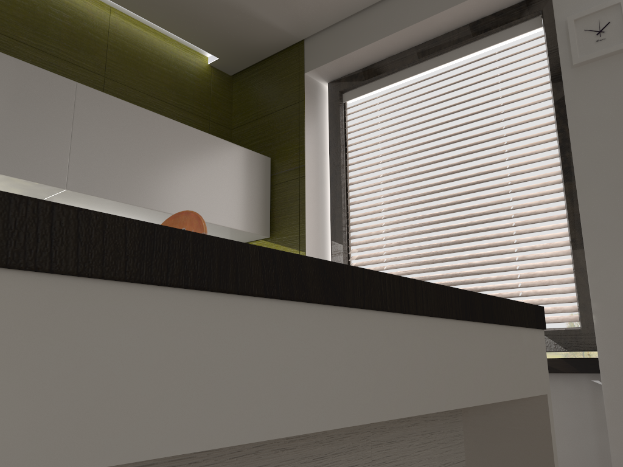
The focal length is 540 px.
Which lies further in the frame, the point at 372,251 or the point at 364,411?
the point at 372,251

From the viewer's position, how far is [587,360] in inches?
66.5

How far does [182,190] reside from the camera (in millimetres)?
2371

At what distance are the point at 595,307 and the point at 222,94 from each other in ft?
7.43

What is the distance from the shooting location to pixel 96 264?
0.42 m

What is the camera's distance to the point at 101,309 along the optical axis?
426 millimetres

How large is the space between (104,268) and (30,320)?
0.22ft

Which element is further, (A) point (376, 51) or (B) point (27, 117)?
(A) point (376, 51)

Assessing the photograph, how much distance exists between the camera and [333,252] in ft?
8.84

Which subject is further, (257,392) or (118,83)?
(118,83)

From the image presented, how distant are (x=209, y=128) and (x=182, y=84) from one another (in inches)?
10.6

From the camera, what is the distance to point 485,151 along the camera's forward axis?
12.5 m

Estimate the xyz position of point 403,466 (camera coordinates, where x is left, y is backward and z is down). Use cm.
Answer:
(-18, -108, 47)

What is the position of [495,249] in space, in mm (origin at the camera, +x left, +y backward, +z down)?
(-4077, -11952, 344)

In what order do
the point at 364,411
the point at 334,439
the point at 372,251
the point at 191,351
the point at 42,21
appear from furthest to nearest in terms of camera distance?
the point at 372,251 > the point at 42,21 > the point at 334,439 > the point at 364,411 > the point at 191,351

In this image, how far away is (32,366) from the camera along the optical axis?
0.38m

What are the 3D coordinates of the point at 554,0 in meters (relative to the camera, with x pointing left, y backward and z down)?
(-0.85, -1.90, -0.82)

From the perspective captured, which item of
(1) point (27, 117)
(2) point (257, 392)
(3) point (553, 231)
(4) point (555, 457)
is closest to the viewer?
(2) point (257, 392)

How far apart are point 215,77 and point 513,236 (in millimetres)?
10382

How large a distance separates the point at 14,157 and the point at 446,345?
163 cm

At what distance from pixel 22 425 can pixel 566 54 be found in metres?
1.96

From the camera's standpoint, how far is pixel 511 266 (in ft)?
7.06

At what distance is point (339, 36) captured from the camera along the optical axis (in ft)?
8.88
